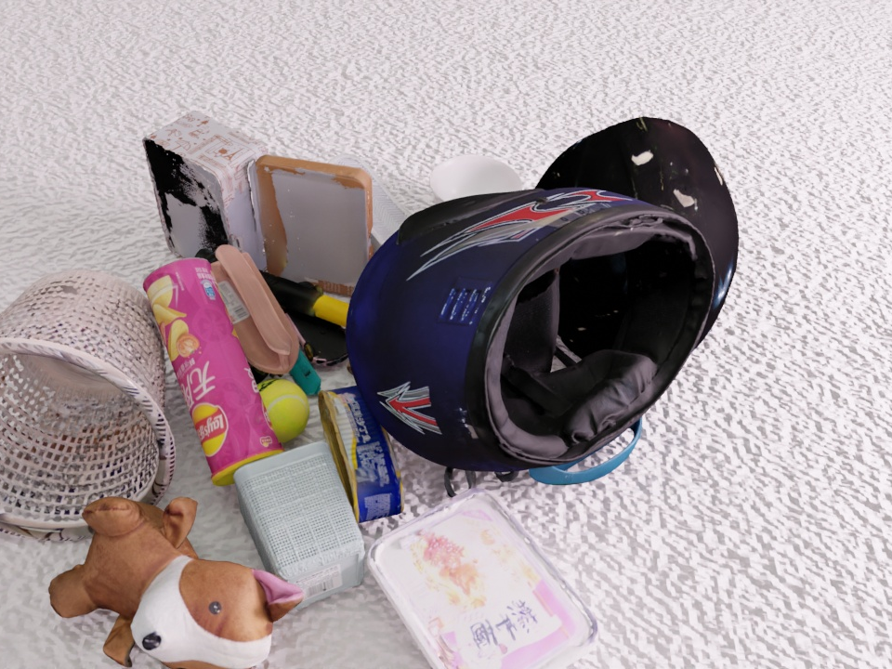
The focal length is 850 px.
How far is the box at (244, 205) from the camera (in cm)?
98.2
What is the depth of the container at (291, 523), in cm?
75.8
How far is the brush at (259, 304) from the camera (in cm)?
86.9
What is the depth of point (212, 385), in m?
0.776
